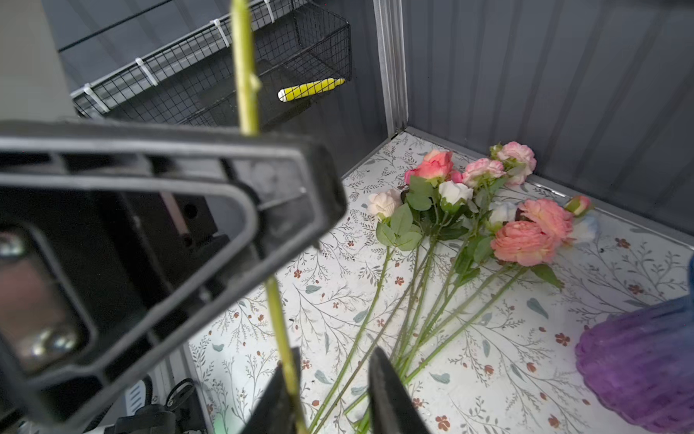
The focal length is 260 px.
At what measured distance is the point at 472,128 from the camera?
63.3 cm

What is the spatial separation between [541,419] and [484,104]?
0.522 m

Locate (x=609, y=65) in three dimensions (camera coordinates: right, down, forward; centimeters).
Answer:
(38.2, -20.7, 39.3)

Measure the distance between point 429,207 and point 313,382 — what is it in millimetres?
356

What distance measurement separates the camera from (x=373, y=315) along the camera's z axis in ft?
1.500

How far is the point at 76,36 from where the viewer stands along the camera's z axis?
0.315m

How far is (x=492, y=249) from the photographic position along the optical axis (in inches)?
17.36

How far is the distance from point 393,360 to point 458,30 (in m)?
0.582

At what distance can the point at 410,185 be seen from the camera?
55.0 centimetres

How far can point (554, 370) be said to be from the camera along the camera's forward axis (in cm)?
36.1

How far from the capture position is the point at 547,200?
40.9 centimetres

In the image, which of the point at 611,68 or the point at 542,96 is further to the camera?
the point at 542,96

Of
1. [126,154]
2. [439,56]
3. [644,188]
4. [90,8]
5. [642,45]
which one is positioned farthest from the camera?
[439,56]

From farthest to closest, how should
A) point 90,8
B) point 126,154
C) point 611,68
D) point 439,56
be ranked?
point 439,56
point 611,68
point 90,8
point 126,154

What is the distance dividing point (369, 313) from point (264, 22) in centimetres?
49.7

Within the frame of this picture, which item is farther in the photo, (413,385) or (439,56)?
(439,56)

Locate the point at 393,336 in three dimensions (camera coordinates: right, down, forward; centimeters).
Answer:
(7.4, 18.2, 42.9)

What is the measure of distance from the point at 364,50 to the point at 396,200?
35.1 cm

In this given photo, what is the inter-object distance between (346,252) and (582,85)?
47.6cm

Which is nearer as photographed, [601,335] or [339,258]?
[601,335]

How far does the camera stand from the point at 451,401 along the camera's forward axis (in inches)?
14.34

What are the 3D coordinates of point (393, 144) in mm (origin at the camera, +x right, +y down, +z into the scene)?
(125, -188, 720)

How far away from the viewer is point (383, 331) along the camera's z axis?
0.432m
